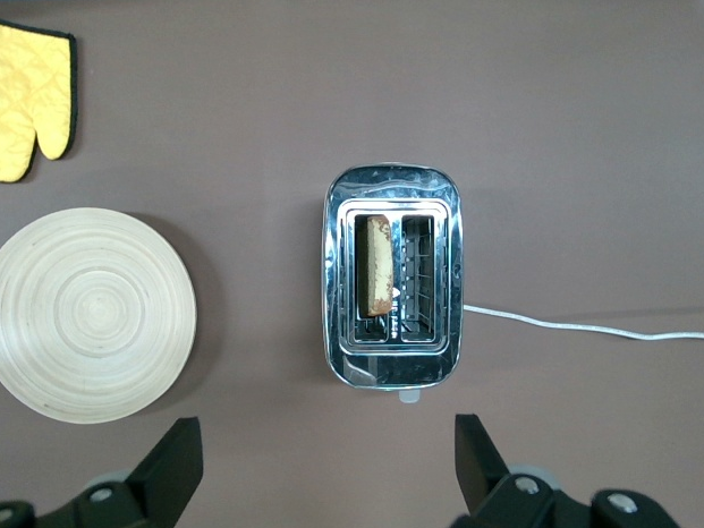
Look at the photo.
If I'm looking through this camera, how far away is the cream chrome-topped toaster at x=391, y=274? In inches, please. 17.2 in
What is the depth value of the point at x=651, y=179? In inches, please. 25.9 in
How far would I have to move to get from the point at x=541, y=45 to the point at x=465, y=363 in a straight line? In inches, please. 19.4 in
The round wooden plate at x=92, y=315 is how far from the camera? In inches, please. 25.1 in
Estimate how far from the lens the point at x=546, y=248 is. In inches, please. 25.8 in
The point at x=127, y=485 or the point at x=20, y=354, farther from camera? the point at x=20, y=354
